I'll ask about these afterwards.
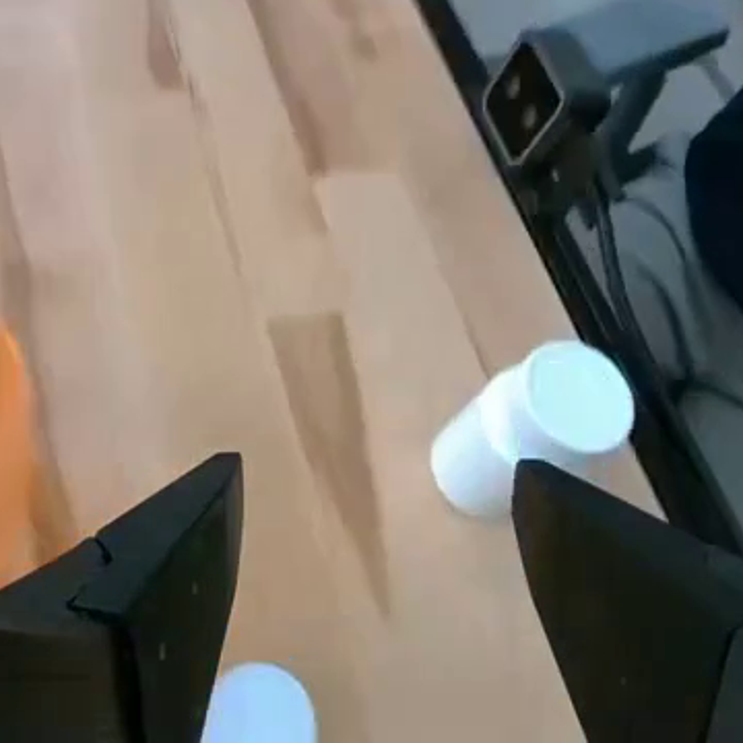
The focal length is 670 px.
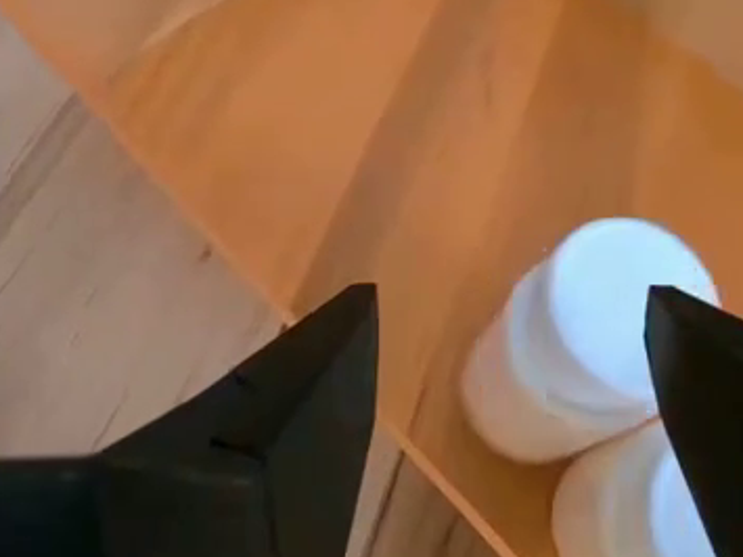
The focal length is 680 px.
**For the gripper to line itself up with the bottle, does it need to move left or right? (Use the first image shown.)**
Right

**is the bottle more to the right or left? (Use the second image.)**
Right

